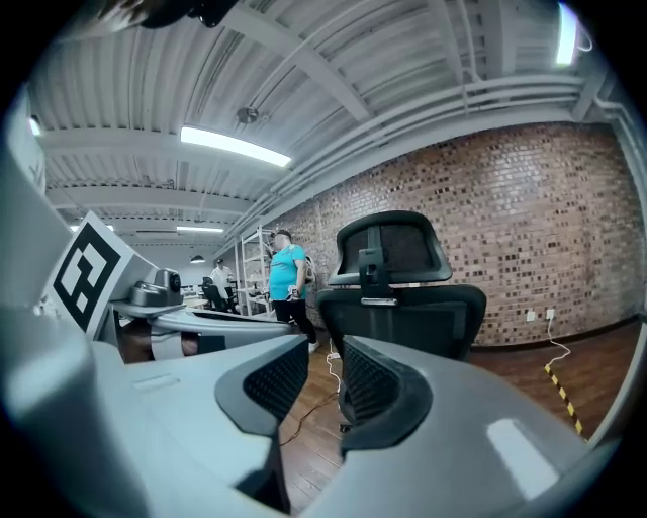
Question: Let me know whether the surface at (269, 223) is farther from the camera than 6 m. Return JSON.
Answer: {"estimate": false}

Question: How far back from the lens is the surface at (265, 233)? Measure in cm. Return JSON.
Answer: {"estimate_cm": 277.1}

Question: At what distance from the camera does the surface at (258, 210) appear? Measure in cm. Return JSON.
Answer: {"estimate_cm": 324.0}

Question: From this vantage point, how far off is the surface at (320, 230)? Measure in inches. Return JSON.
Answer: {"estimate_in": 97.0}

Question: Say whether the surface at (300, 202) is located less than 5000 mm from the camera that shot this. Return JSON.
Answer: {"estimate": true}

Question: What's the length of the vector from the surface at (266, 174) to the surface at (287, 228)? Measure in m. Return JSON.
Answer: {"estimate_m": 1.119}

